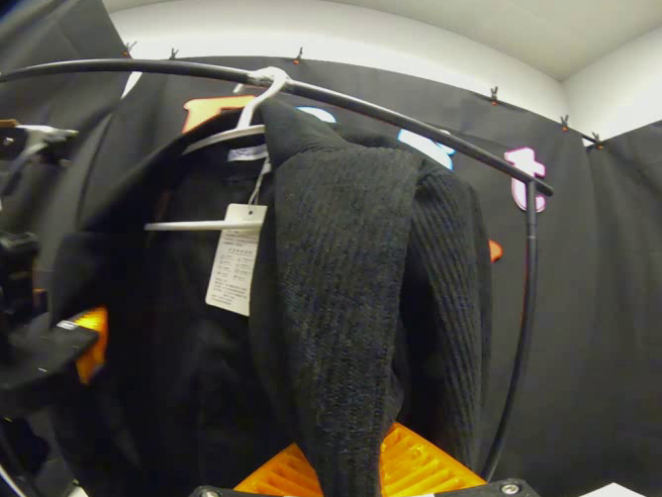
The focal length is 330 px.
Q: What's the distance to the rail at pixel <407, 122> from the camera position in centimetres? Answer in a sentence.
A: Looking through the camera, the rail at pixel <407, 122> is about 34.4cm away.
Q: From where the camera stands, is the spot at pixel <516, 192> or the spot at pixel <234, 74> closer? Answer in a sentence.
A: Of the spot at pixel <516, 192> and the spot at pixel <234, 74>, the camera is closer to the spot at pixel <234, 74>.
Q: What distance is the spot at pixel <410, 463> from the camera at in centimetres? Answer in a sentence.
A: The spot at pixel <410, 463> sits 8.0cm from the camera.
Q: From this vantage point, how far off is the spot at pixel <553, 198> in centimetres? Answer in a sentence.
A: The spot at pixel <553, 198> has a depth from the camera of 91.3cm.
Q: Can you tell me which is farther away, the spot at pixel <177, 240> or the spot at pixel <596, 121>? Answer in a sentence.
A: Of the spot at pixel <177, 240> and the spot at pixel <596, 121>, the one with the larger depth is the spot at pixel <596, 121>.
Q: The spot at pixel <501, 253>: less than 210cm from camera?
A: yes
